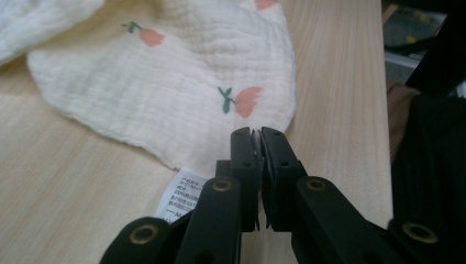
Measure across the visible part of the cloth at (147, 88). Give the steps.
Physical span ≈ 11.2 cm
Edges: (40, 88), (293, 88)
Span in pixels = 293 − 40 = 253 px
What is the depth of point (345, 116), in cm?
14.1
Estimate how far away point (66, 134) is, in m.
0.115
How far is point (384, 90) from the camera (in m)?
0.152
